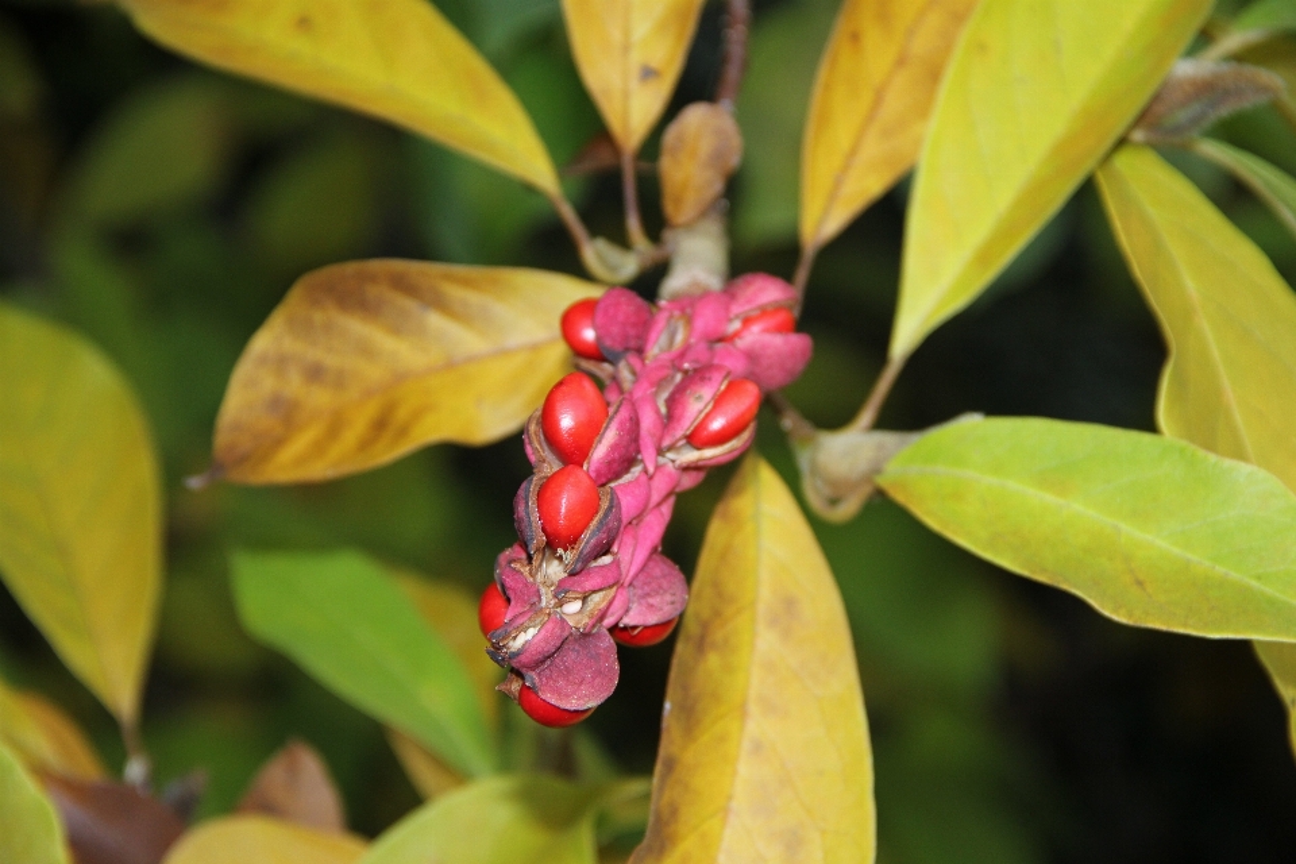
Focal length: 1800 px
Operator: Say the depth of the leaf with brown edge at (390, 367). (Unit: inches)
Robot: 9.5 in.
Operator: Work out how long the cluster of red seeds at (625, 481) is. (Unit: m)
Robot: around 0.049 m
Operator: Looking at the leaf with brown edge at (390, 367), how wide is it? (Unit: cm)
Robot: About 2.6 cm, judging by the image.
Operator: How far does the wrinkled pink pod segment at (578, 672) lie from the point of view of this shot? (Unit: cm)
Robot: The depth is 17.6 cm.
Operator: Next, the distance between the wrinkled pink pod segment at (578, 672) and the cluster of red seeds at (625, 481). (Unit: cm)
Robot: roughly 2.2 cm
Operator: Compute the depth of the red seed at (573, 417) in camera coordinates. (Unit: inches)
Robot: It's 7.1 in away.
